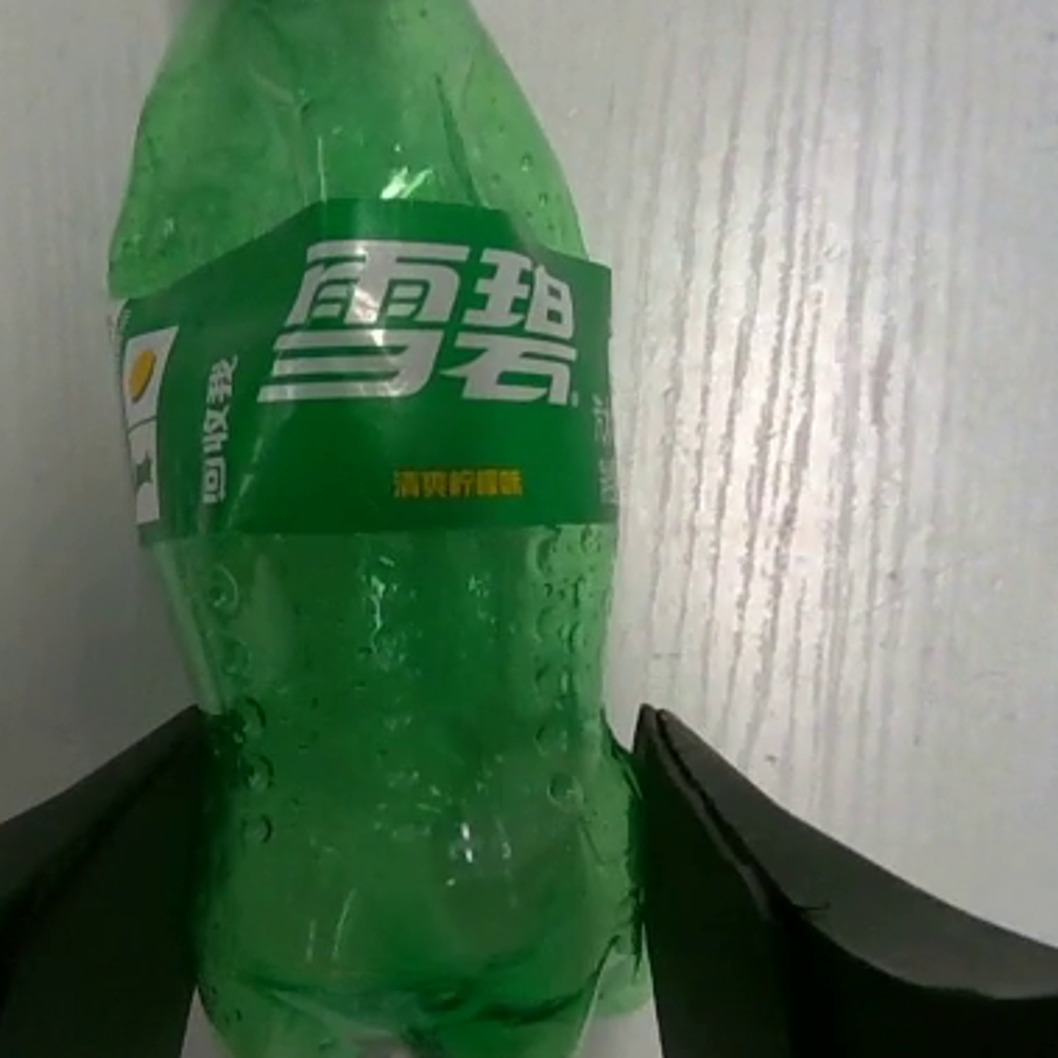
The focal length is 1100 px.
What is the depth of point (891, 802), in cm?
17.7
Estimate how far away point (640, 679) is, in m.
0.175
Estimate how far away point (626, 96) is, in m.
0.162
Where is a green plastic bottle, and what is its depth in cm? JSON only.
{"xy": [361, 319], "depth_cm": 11.0}
